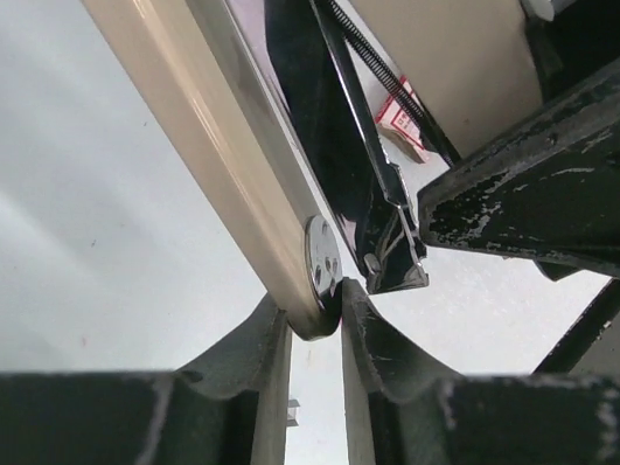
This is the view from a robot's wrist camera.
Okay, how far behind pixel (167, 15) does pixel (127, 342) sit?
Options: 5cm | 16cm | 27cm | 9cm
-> 16cm
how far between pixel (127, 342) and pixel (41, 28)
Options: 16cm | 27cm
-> 16cm
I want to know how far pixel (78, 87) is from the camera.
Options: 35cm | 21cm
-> 21cm
